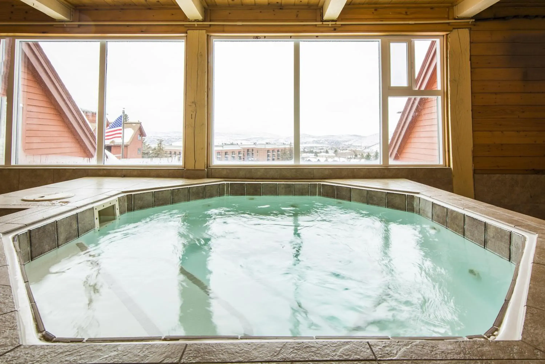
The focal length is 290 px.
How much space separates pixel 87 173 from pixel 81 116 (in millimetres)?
931

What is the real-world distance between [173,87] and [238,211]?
97.9 inches

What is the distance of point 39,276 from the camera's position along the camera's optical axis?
1.51 m

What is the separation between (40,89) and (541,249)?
596 centimetres

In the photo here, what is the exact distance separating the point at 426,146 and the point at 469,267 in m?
3.09

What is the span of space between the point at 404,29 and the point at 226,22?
256cm

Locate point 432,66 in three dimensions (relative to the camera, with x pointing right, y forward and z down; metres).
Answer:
(2.38, 4.36, -1.71)

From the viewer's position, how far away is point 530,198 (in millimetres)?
4047

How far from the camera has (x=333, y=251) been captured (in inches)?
77.6

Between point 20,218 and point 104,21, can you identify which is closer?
point 20,218

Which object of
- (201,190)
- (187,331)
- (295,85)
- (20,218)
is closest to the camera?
(187,331)

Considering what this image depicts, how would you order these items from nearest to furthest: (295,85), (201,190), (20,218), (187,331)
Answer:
(187,331)
(20,218)
(201,190)
(295,85)

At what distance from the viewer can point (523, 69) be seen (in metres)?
4.07

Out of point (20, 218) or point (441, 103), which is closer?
point (20, 218)

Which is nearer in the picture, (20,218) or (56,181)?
(20,218)

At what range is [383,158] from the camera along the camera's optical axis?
4.32m

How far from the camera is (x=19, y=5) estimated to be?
4203 millimetres

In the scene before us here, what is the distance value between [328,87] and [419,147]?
164cm

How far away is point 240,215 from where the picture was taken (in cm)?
296

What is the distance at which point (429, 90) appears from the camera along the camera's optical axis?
4.29 metres

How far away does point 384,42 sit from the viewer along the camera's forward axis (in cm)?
432

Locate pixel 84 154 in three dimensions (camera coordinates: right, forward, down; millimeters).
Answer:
(-2852, 4426, -422)

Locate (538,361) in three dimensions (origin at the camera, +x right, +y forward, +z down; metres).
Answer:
(0.57, 0.63, 0.38)
